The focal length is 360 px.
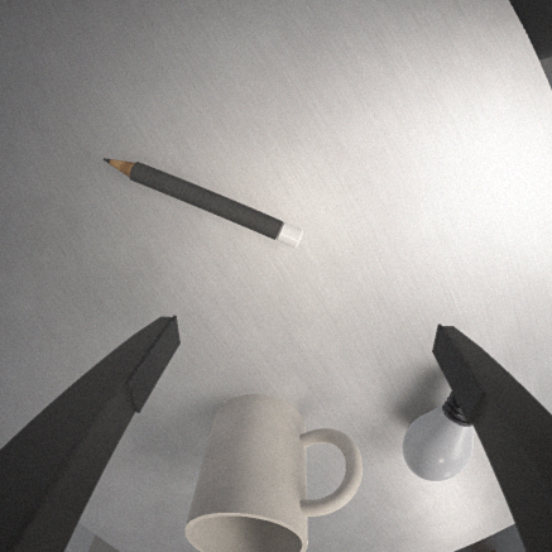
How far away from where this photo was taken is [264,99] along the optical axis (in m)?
0.17

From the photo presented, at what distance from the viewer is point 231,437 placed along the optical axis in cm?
19.9

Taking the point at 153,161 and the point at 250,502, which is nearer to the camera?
the point at 250,502

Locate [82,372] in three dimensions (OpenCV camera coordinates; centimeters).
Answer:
(-14.9, 7.2, 24.2)

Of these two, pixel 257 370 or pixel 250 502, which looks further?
pixel 257 370

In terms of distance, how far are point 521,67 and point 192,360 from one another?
0.909ft

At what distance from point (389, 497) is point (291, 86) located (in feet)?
1.09

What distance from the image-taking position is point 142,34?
0.530 feet

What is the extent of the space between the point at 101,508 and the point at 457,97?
488 millimetres

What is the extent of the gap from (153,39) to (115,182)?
3.34 inches

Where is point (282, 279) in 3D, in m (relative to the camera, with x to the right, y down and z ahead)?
(0.004, 0.002, 0.207)

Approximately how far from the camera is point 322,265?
0.20 m

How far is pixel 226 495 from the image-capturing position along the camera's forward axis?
158mm

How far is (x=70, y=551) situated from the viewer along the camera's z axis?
0.81 m

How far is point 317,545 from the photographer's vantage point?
0.31 meters

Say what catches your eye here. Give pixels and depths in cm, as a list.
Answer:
- mug [262,483]: 16.6 cm
- pen [210,201]: 18.2 cm
- bulb [438,442]: 19.5 cm

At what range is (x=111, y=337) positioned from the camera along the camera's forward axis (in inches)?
9.01
